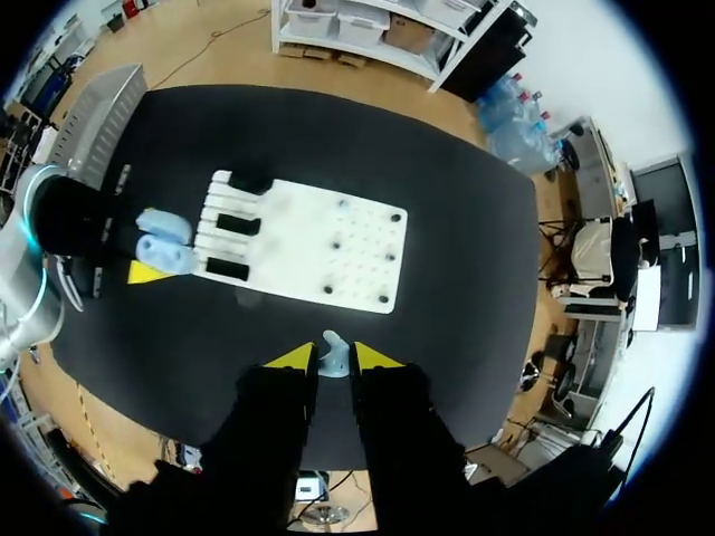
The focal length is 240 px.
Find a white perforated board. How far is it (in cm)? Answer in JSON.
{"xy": [329, 248], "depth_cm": 32.3}
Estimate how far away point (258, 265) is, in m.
0.30
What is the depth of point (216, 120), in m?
0.31
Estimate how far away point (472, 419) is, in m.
0.36
